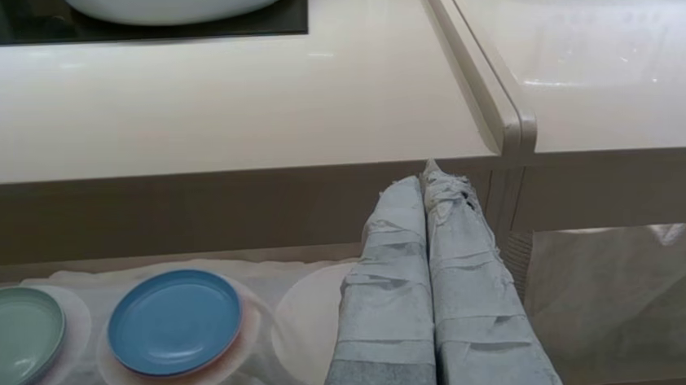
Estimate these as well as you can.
Less than 70 centimeters from the camera: is that where the surface at <584, 181> is? Answer yes or no.
=> Yes.
What is the depth value of the surface at <272, 237>?
=> 49 centimeters.
I need to know which of the surface at <114, 190> and the surface at <637, 250> is farther from the camera.
=> The surface at <637, 250>.
What's the z-distance of the surface at <16, 171> from the camera?
=> 45 centimeters.
Between the surface at <114, 190> and the surface at <272, 237>, how far is it?
=> 14 centimeters.
How far is the surface at <561, 229> from me, looking through this camera?
=> 51 centimeters.
how far apart the surface at <584, 181> and the surface at <561, 229>
=> 6 centimeters.
How far back from the lens is the surface at <534, 203>?
=> 49 centimeters.
